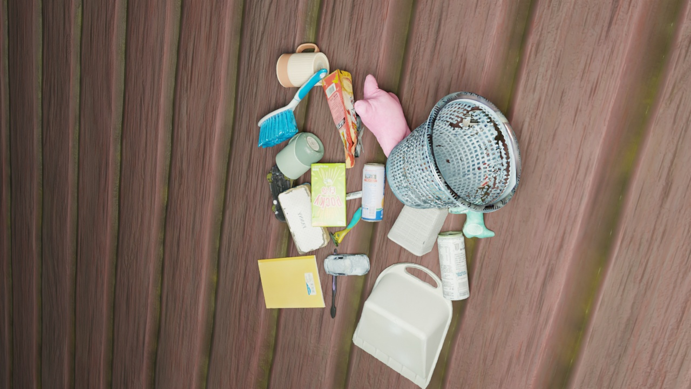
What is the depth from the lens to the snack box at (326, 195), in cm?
122.4
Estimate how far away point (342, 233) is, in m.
1.232
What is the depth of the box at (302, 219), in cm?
127.3
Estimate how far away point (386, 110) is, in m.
1.053
